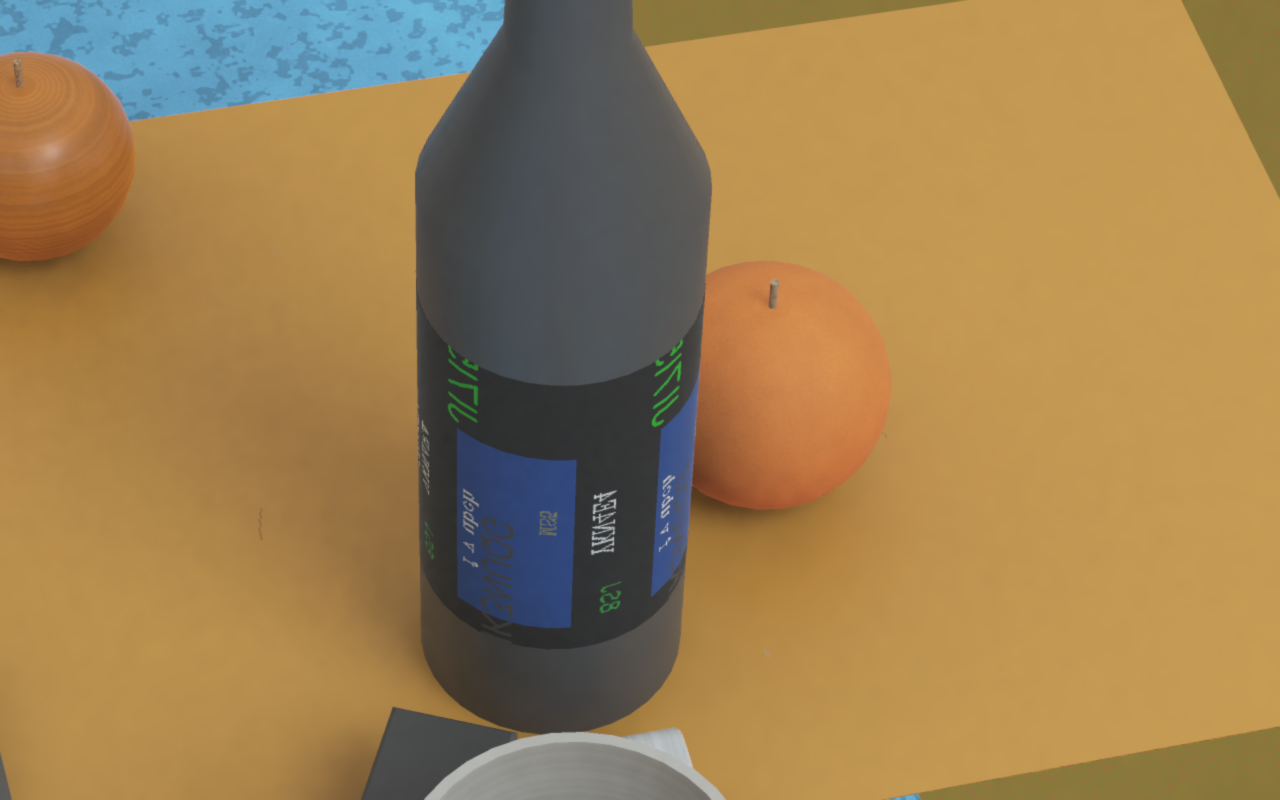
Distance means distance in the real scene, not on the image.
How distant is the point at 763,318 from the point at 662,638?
0.098m

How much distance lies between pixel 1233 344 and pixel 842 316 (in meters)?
0.153

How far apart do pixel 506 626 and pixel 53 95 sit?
240 mm

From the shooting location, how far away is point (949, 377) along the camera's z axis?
118.1 cm

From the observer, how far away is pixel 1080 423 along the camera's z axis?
3.838 feet

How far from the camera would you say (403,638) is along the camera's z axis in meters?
1.105

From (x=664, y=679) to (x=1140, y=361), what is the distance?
0.198m

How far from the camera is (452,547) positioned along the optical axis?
1040 mm

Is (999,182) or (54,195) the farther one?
(999,182)

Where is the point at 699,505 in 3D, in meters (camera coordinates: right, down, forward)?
(0.018, 0.032, 1.143)

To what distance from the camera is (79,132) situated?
3.812ft

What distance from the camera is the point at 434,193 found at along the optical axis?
0.956 metres

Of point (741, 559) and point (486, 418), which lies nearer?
point (486, 418)

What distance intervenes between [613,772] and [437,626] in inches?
5.37

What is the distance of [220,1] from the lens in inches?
50.49

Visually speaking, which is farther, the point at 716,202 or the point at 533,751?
the point at 716,202

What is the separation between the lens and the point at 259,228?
47.74 inches

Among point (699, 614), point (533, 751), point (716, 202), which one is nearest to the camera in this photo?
point (533, 751)

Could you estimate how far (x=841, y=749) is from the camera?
108.5cm

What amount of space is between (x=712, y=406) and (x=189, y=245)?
20.4cm

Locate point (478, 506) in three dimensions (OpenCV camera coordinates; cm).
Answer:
(-4.3, 2.9, 101.7)

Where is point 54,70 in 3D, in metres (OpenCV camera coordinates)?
(-0.181, -0.102, 1.172)

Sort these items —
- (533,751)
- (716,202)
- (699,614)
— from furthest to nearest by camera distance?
1. (716,202)
2. (699,614)
3. (533,751)
